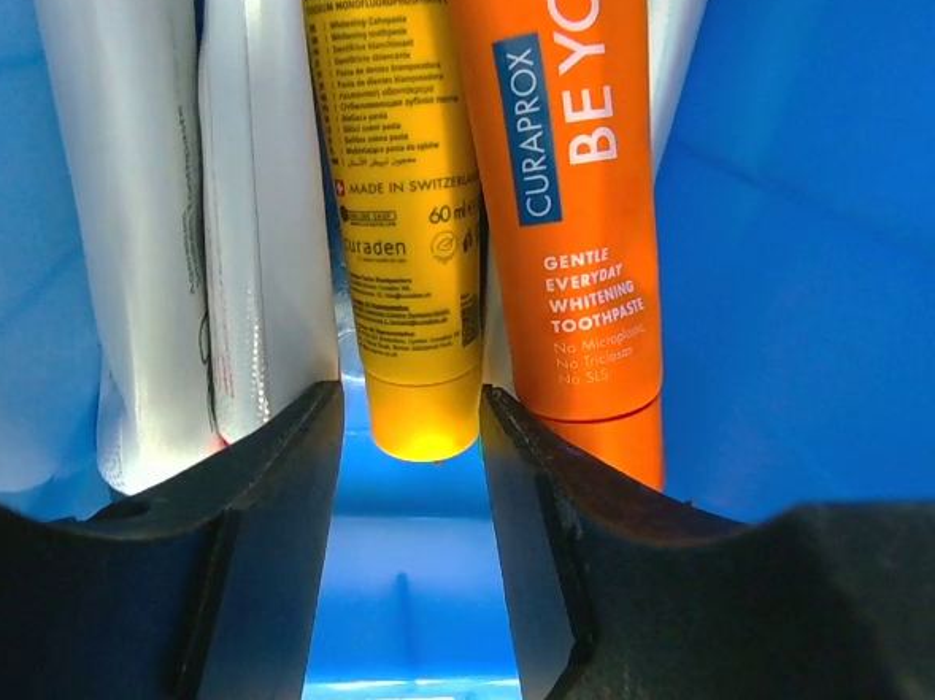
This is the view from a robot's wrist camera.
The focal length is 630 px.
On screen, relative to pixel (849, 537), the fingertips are higher.
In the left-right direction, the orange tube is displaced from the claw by 2cm to the right.
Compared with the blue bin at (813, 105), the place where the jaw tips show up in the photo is lower.
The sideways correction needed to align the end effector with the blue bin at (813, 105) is 7cm to the right.
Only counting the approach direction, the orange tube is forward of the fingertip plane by 1cm.
